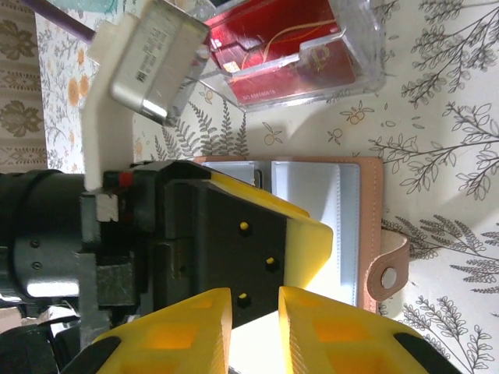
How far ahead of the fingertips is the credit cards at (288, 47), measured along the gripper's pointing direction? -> Something like 4.4 inches.
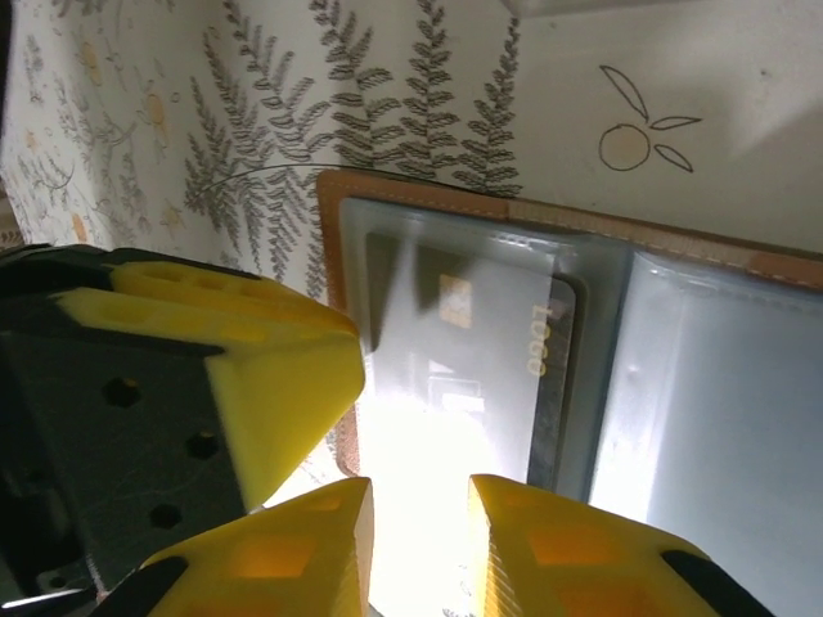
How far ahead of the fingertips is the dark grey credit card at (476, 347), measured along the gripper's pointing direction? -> Something like 1.0 inches.
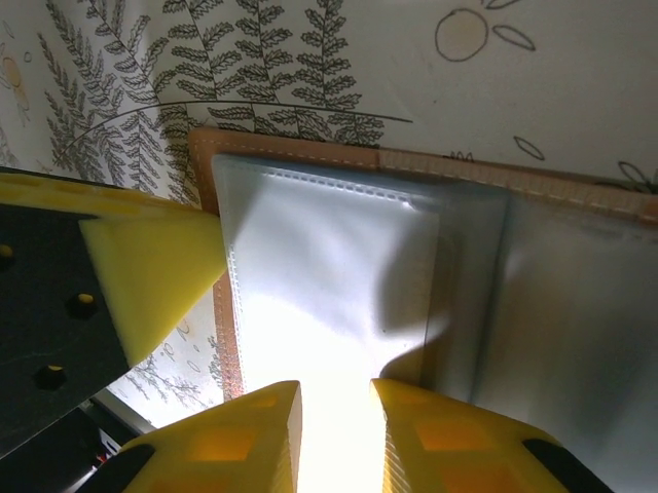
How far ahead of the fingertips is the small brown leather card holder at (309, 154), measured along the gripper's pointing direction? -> Something like 0.9 inches.
